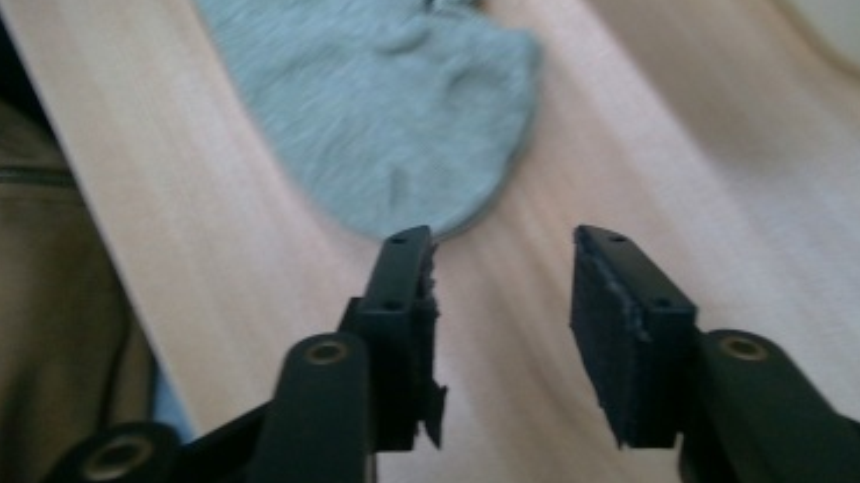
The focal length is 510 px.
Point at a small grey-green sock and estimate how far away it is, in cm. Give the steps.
Pixel: (382, 77)
Endpoints: (240, 95), (533, 95)
Apparent size = 533 - 240 = 293 px
Real size ≈ 9.7 cm
Depth = focal length × real size / apparent size = 510 × 9.7 / 293 = 16.9 cm
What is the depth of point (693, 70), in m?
0.149
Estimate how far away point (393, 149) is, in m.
0.158
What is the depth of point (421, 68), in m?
0.160
